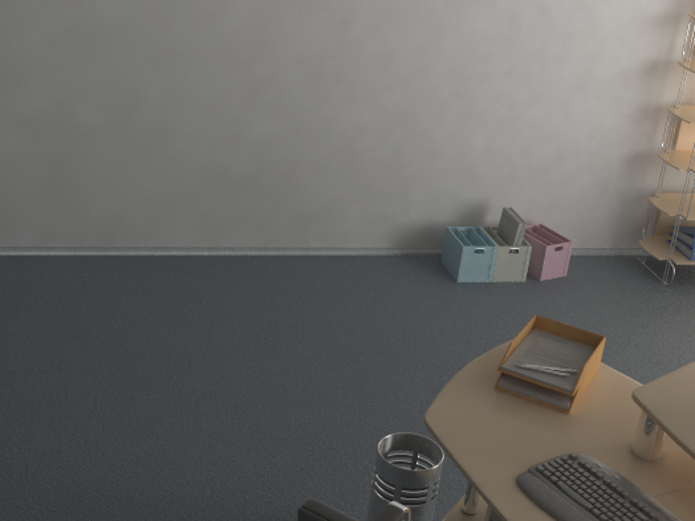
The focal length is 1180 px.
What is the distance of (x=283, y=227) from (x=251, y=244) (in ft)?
0.58

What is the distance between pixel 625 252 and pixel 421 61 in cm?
167

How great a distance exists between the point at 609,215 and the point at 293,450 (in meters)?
2.70

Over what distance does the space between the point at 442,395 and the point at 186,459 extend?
123 centimetres

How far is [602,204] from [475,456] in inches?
136

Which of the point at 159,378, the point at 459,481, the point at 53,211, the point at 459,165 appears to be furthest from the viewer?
the point at 459,165

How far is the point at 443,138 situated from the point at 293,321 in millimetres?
1281

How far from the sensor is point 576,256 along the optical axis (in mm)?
6276

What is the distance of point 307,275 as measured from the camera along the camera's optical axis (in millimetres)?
5656

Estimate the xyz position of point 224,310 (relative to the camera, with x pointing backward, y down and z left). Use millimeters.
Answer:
(-5222, 217, 534)

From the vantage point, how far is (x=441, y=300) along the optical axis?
220 inches

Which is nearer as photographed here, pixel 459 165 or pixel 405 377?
pixel 405 377

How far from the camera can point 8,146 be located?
528 cm

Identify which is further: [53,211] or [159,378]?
[53,211]

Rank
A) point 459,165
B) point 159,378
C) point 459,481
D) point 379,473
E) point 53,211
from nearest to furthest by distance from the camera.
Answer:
point 379,473
point 459,481
point 159,378
point 53,211
point 459,165

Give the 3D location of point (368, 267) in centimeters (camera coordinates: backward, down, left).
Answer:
(-583, 3, -10)

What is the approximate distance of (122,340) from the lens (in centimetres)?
489

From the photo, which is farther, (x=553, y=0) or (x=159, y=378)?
(x=553, y=0)

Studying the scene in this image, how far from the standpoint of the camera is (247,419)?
445cm

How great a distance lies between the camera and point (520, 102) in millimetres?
5843

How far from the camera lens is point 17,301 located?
5.08 m

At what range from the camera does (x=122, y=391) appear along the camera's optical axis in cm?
453

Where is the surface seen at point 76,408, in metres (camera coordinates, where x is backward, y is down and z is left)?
(-4.39, 0.53, 0.98)
